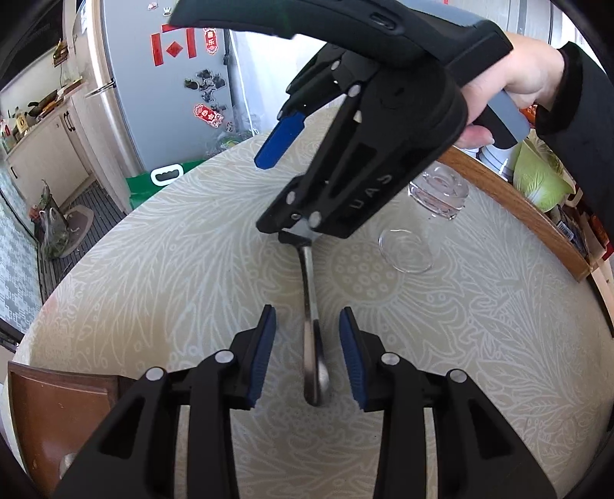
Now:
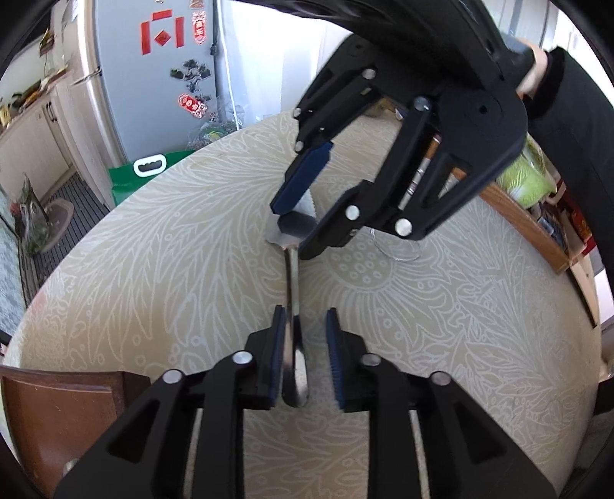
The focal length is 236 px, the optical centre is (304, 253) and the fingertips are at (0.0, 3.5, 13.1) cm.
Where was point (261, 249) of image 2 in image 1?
[263, 260]
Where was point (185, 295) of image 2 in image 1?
[185, 305]
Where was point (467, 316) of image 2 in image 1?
[481, 332]
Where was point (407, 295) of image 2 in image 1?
[415, 310]
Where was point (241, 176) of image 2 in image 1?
[248, 185]
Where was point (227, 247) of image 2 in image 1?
[228, 258]
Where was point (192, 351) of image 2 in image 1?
[188, 360]
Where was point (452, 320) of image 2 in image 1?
[464, 336]
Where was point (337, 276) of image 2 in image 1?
[340, 289]
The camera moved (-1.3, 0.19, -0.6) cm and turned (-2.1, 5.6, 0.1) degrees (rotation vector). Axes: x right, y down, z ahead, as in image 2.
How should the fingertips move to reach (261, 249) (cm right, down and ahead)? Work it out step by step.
Match in image 1: (263, 260)
Lens distortion: small
With the camera's turn undone = (263, 260) rotated by (2.1, -5.6, -0.1) degrees = (239, 251)
Shift in x = 239 − 261 = -22 px
Pixels from centre = 239 − 304 = -65 px
Depth = (focal length × move right − pixels from centre × move ahead) / shift = (236 × (-1.3) − (-65) × (-0.6)) / (-22) = (-306.8 − 39) / (-22) = -345.8 / (-22) = 15.7 cm
Right of the camera = (x − centre x) × depth / focal length = (261 − 304) × 15.7 / 236 = -2.9 cm
Down from the camera = (y − centre y) × depth / focal length = (249 − 253) × 15.7 / 236 = -0.3 cm
Offset = (right, down, depth) − fingertips = (-2.9, -0.3, 15.7) − (0.0, 3.5, 13.1) = (-2.9, -3.8, 2.6) cm
If I closed now, would that point be between the fingertips? no
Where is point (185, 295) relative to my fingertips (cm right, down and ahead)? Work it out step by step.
Match in image 1: (185, 305)
Lens distortion: noticeable, but triangulation still works here
With the camera's turn undone = (185, 305) rotated by (2.1, -5.6, -0.1) degrees = (156, 299)
Shift in x = 156 − 185 = -29 px
Pixels from centre = 156 − 304 = -148 px
Depth = (focal length × move right − pixels from centre × move ahead) / shift = (236 × (-1.3) − (-148) × (-0.6)) / (-29) = (-306.8 − 88.8) / (-29) = -395.6 / (-29) = 13.6 cm
Right of the camera ≈ -7.6 cm
Down from the camera ≈ 2.7 cm
Offset = (right, down, depth) − fingertips = (-7.6, 2.7, 13.6) − (0.0, 3.5, 13.1) = (-7.6, -0.8, 0.5) cm
If I closed now, would that point be between the fingertips? no
